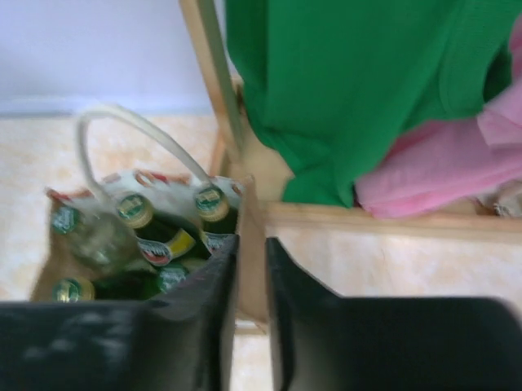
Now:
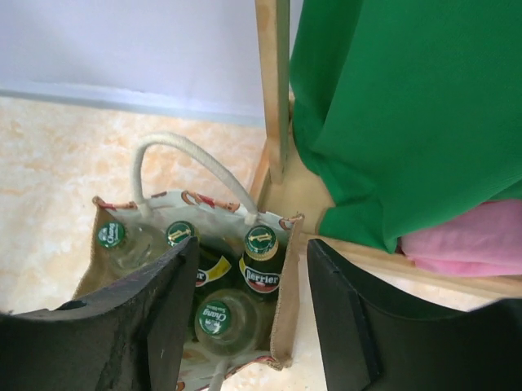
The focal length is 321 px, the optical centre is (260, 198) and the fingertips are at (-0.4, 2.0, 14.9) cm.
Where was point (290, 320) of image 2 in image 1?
[259, 286]
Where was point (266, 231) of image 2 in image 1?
[214, 191]
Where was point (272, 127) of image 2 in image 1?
[216, 102]
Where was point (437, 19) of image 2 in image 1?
out of view
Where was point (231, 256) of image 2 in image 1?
[194, 231]
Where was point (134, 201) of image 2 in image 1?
[89, 188]
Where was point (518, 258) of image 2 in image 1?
[456, 177]
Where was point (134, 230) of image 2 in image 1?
[93, 219]
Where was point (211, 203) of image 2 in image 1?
[164, 178]
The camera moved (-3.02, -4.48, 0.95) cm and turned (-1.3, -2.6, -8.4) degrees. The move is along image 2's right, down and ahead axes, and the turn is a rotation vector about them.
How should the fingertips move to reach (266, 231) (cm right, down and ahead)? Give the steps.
In image 1: (214, 191)
Lens distortion: small
With the camera's turn undone = (214, 191) rotated by (1.3, 2.6, 8.4) degrees = (231, 178)
Shift in y = 178 - 231 = -53 px
Pixels from centre = 178 - 198 = -20 px
Depth = (focal length * move down - pixels from centre * move ahead) / shift = (321 * (-4.48) - (-20) * 0.95) / (-53) = (-1438.08 - (-19)) / (-53) = -1419.08 / (-53) = 26.8 cm
Right of the camera = (x - centre x) * depth / focal length = (266 - 260) * 26.8 / 321 = 0.5 cm
Down from the camera = (y - centre y) * depth / focal length = (231 - 198) * 26.8 / 321 = 2.8 cm
From the fingertips = (right, down, depth) - fingertips = (0.5, 2.8, 26.8) - (-0.4, 2.0, 14.9) = (0.9, 0.8, 11.9) cm
Would the fingertips close on that exact spot? no
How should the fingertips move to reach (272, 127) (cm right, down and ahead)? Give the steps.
In image 1: (216, 102)
Lens distortion: small
With the camera's turn undone = (216, 102) rotated by (1.3, 2.6, 8.4) degrees = (245, 90)
Shift in y = 90 - 127 = -37 px
Pixels from centre = 90 - 198 = -108 px
Depth = (focal length * move down - pixels from centre * move ahead) / shift = (321 * (-4.48) - (-108) * 0.95) / (-37) = (-1438.08 - (-102.6)) / (-37) = -1335.48 / (-37) = 36.1 cm
Right of the camera = (x - centre x) * depth / focal length = (272 - 260) * 36.1 / 321 = 1.3 cm
Down from the camera = (y - centre y) * depth / focal length = (127 - 198) * 36.1 / 321 = -8.0 cm
From the fingertips = (right, down, depth) - fingertips = (1.3, -8.0, 36.1) - (-0.4, 2.0, 14.9) = (1.7, -10.0, 21.2) cm
Would the fingertips close on that exact spot? no
